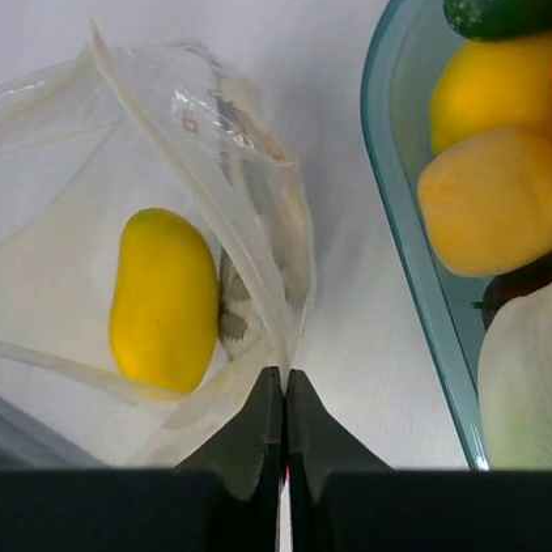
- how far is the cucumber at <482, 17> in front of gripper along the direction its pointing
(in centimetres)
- 14.4 cm
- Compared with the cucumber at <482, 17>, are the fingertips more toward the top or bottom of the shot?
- bottom
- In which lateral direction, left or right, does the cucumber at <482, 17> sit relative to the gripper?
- right
